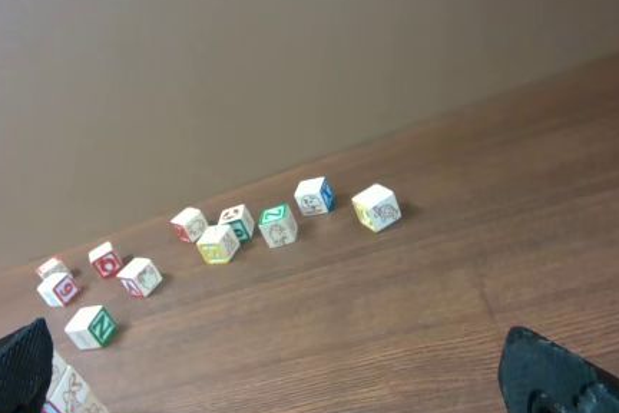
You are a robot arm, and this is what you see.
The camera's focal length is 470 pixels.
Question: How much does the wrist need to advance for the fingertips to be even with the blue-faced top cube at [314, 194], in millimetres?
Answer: 373 millimetres.

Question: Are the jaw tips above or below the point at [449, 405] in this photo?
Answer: Above.

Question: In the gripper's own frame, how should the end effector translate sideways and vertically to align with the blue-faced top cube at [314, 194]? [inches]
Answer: Right 1.5 inches and down 6.0 inches.

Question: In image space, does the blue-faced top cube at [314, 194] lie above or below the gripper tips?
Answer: Above.

